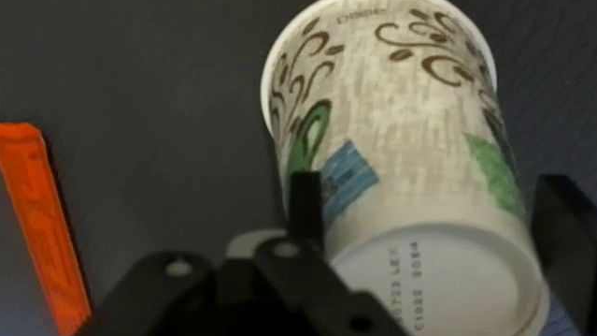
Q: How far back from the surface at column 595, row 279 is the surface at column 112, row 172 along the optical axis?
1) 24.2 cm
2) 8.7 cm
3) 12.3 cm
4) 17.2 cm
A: 4) 17.2 cm
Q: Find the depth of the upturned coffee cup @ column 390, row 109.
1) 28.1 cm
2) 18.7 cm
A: 2) 18.7 cm
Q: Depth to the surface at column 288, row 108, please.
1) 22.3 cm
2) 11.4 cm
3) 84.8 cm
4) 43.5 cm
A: 1) 22.3 cm
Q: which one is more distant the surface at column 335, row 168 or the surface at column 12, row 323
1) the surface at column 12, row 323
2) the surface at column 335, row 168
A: 1) the surface at column 12, row 323
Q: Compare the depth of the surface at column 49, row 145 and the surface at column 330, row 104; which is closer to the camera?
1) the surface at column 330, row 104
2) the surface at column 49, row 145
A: 1) the surface at column 330, row 104
